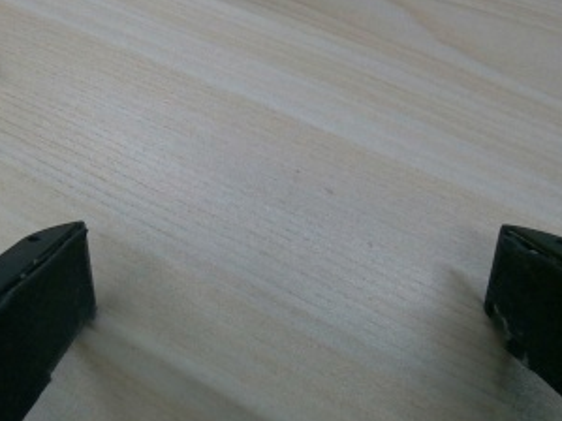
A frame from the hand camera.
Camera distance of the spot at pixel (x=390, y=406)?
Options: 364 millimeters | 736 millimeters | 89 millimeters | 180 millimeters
89 millimeters
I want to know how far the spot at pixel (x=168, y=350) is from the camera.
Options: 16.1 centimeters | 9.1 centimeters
9.1 centimeters
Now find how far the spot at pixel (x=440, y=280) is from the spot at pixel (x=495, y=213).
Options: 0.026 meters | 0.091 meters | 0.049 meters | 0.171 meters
0.026 meters
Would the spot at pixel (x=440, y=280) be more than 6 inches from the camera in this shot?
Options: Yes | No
No
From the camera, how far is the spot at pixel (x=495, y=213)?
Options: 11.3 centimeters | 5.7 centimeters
11.3 centimeters
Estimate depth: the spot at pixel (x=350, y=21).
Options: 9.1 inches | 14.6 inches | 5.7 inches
5.7 inches
